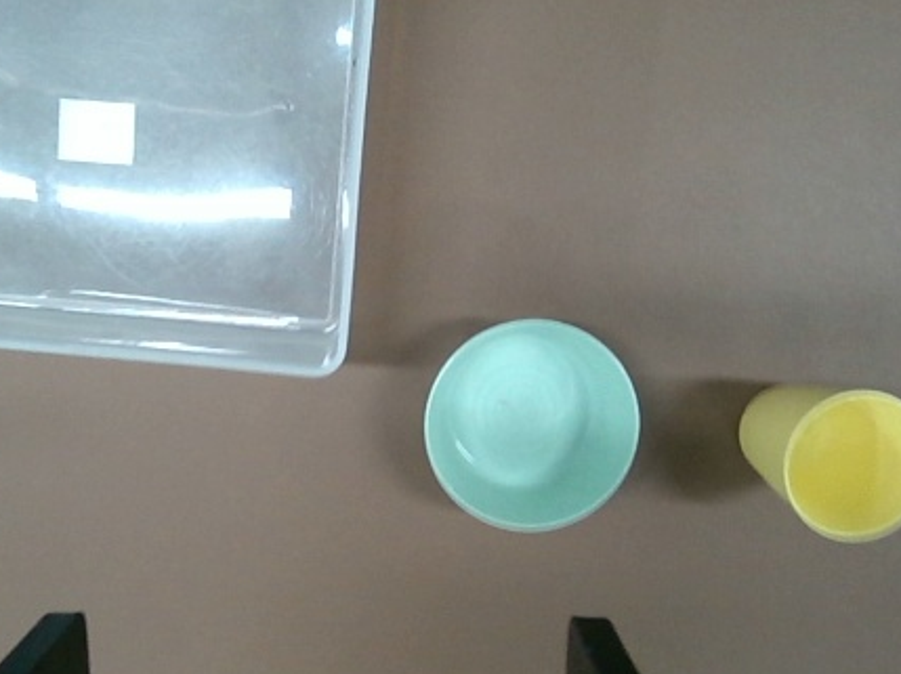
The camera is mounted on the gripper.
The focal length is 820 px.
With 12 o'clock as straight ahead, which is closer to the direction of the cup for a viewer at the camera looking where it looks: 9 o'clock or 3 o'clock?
3 o'clock
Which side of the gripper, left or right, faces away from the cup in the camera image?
left
